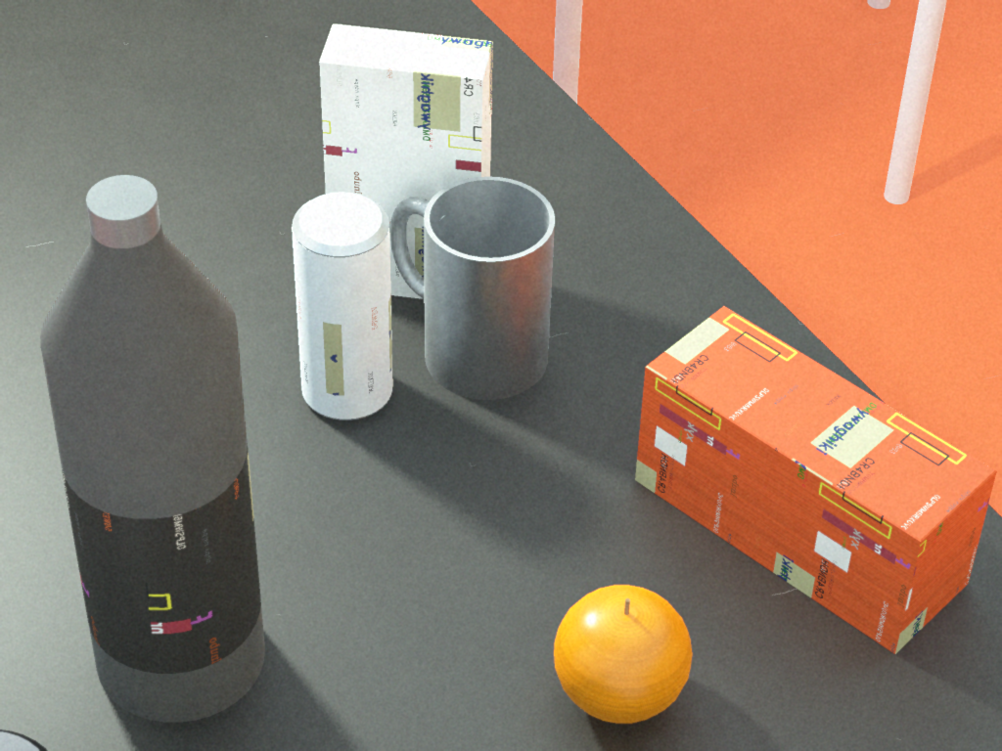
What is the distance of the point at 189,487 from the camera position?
101.9 centimetres

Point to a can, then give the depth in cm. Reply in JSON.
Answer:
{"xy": [343, 304], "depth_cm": 122.1}

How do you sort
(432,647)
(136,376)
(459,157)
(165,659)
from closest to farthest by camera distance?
(136,376) → (165,659) → (432,647) → (459,157)

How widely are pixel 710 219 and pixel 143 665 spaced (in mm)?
1471

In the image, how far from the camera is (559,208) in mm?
1430

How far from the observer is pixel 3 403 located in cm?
129.5

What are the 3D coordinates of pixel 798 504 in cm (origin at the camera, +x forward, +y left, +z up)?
(116.5, -15.6, -6.7)

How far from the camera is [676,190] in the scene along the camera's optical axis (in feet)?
8.25

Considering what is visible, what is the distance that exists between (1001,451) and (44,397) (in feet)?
3.97

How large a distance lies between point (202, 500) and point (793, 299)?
4.715 feet

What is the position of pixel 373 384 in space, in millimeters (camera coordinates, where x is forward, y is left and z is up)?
(1273, 73, -5)

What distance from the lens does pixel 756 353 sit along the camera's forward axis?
47.45 inches

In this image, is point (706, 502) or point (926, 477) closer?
point (926, 477)

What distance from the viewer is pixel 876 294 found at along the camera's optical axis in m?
2.40

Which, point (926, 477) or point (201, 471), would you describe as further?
point (926, 477)

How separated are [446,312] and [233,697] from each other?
10.26 inches

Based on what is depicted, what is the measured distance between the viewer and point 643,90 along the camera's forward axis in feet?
8.68

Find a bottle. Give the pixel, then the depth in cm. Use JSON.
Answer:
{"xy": [155, 464], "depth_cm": 100.1}

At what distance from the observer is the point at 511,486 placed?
1256 mm
